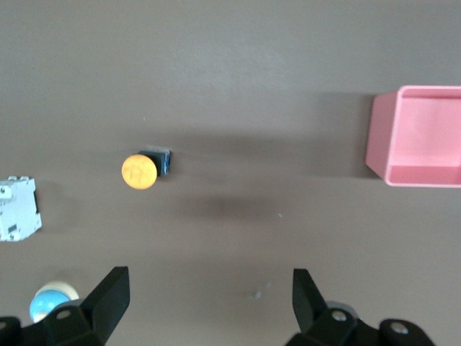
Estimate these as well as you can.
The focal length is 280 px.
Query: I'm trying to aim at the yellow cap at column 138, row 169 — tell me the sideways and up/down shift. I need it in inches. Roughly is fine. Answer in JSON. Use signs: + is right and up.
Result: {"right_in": -4, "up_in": 2}
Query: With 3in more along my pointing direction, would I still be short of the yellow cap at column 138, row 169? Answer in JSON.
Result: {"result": true}
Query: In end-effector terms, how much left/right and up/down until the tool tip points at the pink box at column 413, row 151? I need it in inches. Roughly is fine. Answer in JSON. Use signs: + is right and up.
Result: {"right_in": 10, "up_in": 3}
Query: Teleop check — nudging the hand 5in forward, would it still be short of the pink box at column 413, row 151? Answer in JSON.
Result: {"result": true}
